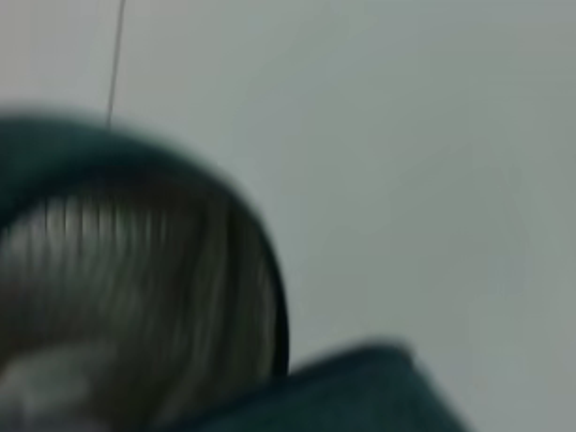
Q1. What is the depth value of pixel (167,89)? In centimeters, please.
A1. Close to 62.6 cm.

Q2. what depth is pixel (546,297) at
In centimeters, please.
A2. Somewhere near 44.4 cm.

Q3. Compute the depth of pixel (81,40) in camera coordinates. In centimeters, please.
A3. I'd estimate 68.2 cm.

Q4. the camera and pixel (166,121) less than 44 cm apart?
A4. No.

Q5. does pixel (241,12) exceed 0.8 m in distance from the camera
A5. No.

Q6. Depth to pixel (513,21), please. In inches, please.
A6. 18.1 in from the camera.

